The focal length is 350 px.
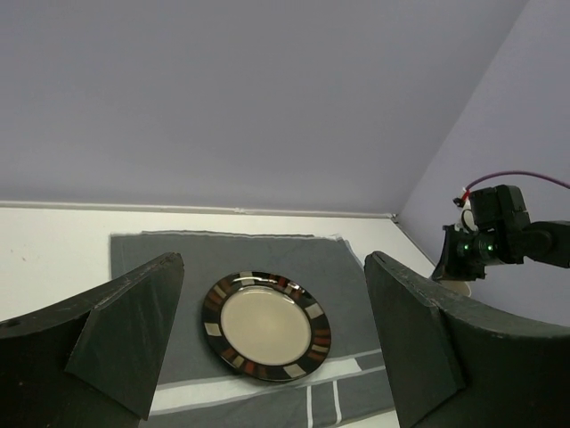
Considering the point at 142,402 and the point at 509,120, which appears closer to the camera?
the point at 142,402

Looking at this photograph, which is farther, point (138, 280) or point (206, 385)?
point (206, 385)

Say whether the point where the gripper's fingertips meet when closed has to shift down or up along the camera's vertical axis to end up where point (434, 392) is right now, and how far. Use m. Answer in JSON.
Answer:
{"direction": "down", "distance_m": 0.026}

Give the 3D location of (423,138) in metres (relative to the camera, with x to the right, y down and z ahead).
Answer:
(0.378, -0.223, 0.964)

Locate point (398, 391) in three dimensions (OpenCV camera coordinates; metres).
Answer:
(0.035, 0.055, 0.110)

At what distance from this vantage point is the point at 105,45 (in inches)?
22.10

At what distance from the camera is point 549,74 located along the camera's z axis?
0.76 m

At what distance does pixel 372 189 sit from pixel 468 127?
0.984 ft

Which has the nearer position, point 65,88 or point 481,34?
point 65,88

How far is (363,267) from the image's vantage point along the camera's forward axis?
826 mm

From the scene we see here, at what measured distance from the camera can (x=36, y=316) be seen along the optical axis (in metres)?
0.08

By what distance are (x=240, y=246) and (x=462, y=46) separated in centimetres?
70.0

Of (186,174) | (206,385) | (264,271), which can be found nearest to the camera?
(206,385)

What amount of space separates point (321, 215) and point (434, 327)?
35.13 inches

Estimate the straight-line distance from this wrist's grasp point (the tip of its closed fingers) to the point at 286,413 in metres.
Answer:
0.42

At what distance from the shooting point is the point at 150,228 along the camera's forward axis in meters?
0.70

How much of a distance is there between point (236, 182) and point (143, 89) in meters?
0.28

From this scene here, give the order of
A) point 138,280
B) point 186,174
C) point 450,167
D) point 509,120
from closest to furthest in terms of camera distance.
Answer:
1. point 138,280
2. point 186,174
3. point 509,120
4. point 450,167

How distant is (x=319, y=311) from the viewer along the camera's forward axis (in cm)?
64.2

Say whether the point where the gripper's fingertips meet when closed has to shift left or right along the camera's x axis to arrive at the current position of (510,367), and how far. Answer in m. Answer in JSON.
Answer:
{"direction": "right", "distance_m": 0.041}

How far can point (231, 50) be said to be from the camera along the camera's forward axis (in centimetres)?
63.8

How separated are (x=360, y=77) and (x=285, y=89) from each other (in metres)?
0.18

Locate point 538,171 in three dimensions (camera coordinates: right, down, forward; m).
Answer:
(0.570, -0.108, 0.784)

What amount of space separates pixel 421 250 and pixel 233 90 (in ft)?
2.24

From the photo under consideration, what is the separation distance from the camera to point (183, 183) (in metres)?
0.77

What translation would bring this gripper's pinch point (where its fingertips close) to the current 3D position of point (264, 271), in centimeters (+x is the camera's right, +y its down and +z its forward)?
(-4.1, 8.9, 55.2)

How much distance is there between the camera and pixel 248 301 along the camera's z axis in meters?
0.62
